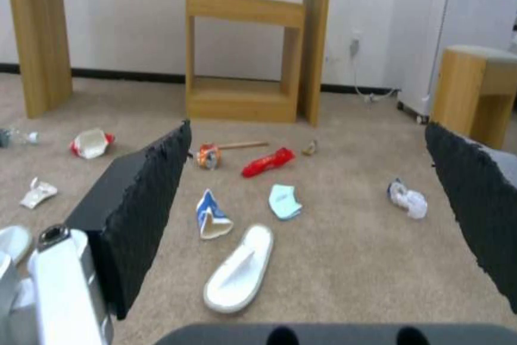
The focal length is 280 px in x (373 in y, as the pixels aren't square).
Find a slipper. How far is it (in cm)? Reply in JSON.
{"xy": [231, 289], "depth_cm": 62.0}
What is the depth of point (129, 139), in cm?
120.6
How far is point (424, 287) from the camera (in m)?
0.730
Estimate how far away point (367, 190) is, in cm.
109.1
